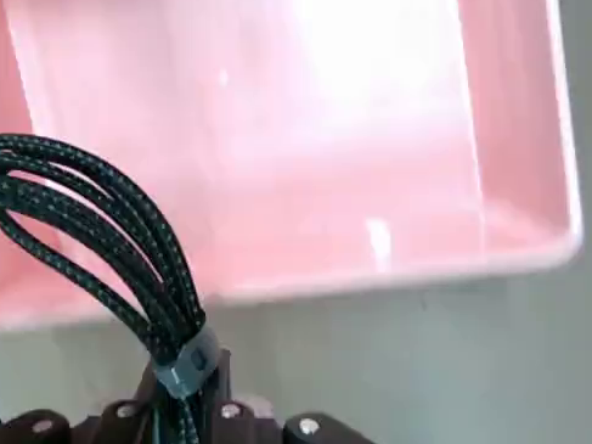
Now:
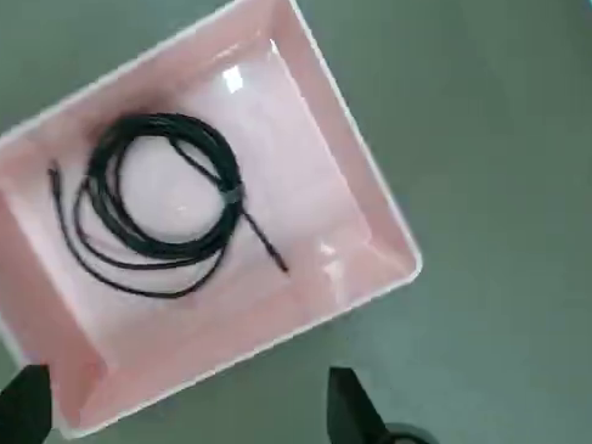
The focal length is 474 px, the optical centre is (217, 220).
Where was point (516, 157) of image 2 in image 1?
out of view
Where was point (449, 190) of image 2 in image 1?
out of view
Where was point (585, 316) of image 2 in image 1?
out of view
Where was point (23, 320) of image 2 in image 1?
out of view
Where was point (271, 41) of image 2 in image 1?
out of view
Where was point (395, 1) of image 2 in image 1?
out of view
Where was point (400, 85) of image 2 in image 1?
out of view
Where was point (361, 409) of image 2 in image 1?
on the gripper
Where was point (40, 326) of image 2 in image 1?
out of view
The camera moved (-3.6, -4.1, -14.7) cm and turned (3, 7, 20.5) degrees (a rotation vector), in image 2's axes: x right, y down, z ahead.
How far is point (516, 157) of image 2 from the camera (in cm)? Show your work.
In image 1: out of view, so can't triangulate
Depth ≈ 43.1 cm
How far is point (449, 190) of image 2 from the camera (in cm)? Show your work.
In image 1: out of view, so can't triangulate
Depth ≈ 44.3 cm
